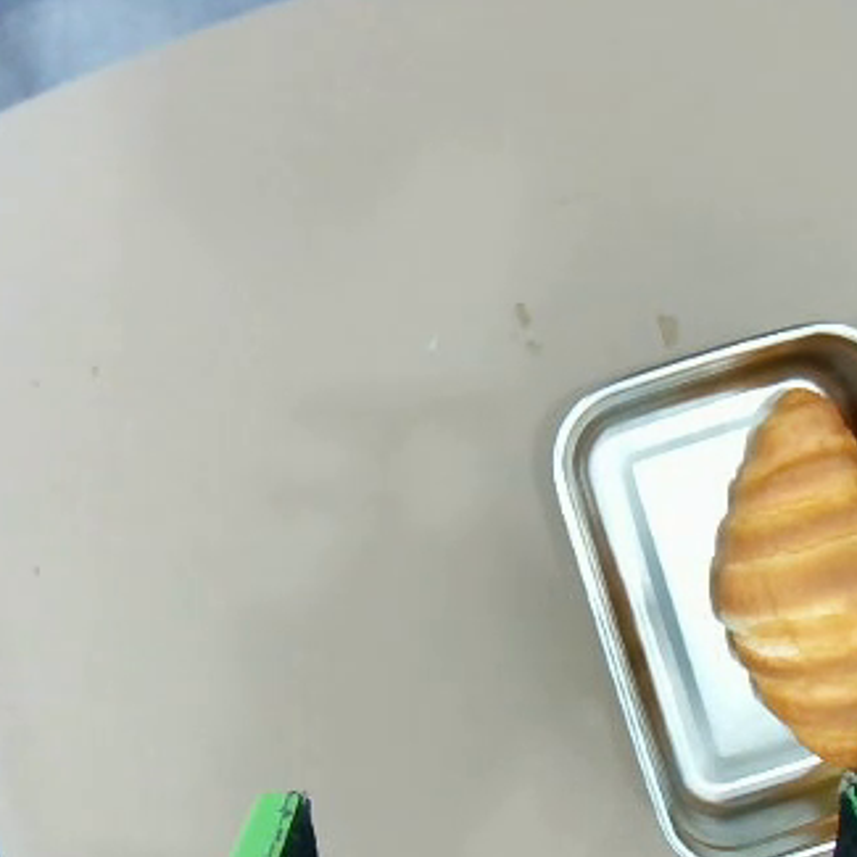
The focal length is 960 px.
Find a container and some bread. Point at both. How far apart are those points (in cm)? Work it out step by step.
Container: at (647, 454), depth ≈ 36.9 cm
Bread: at (805, 576), depth ≈ 33.1 cm
Gap across the image ≈ 7.0 cm
Depth gap = 36.9 - 33.1 = 3.8 cm
Total distance = √(gap across the image² + depth gap²) = √(7.0² + 3.8²) = 8.0 cm
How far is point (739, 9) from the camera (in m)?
0.354
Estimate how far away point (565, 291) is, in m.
0.370
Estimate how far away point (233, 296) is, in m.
0.377
